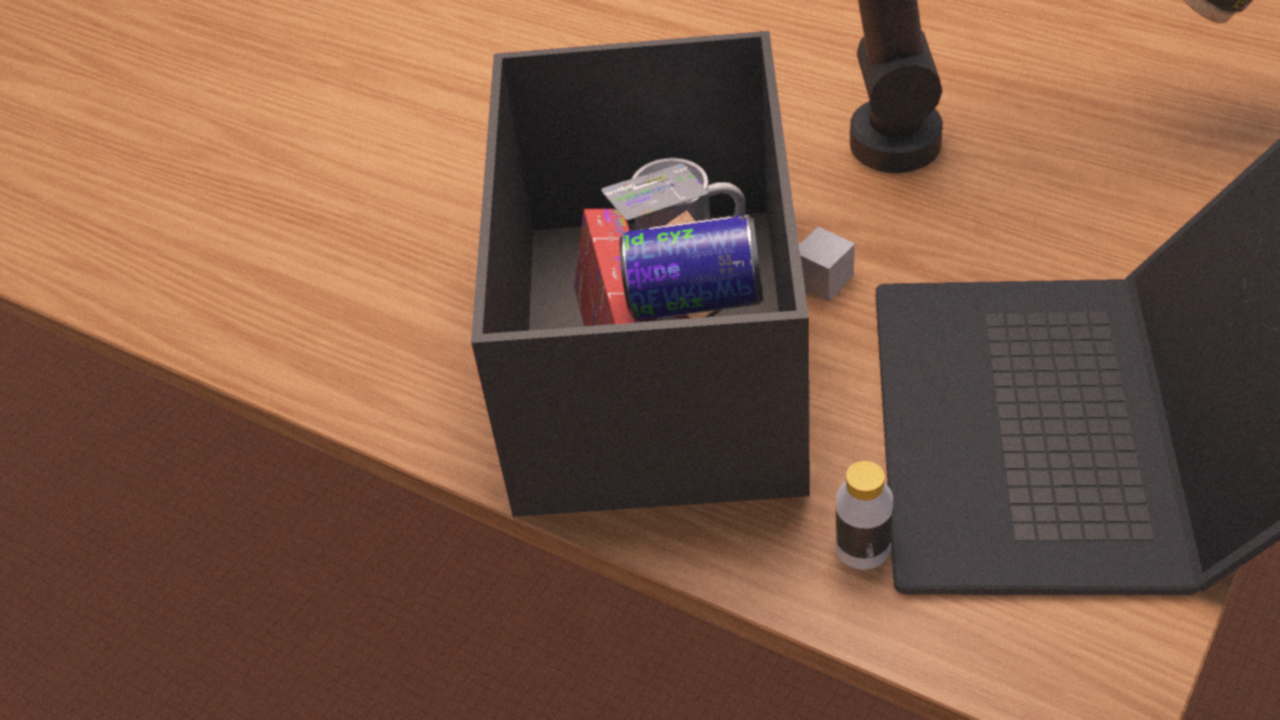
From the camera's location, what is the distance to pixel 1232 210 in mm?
1342

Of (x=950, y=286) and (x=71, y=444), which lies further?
(x=71, y=444)

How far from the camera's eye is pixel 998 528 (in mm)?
1264

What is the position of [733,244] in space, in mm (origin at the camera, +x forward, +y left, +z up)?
(1208, -74, 92)

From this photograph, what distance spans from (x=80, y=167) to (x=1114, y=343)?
1141 millimetres

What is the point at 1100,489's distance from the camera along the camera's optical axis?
4.206 feet

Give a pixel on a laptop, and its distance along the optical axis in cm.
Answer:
[1092,416], 133.6 cm

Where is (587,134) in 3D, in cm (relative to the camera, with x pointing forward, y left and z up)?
(149.4, 5.2, 22.2)

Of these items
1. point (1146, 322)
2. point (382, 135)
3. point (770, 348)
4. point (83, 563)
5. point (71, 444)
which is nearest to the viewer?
point (770, 348)

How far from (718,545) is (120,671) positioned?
1.411 metres

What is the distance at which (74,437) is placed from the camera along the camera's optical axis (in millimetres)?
2702

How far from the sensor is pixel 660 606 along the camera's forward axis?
235.0 cm

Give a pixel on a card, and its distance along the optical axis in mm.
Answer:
(654,191), 1414 mm

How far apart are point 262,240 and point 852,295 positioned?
625mm

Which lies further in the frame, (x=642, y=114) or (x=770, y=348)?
(x=642, y=114)

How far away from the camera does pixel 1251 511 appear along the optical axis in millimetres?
1183

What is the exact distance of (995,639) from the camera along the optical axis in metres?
1.205

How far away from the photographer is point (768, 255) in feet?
5.011

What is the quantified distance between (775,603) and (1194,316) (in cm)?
45.4
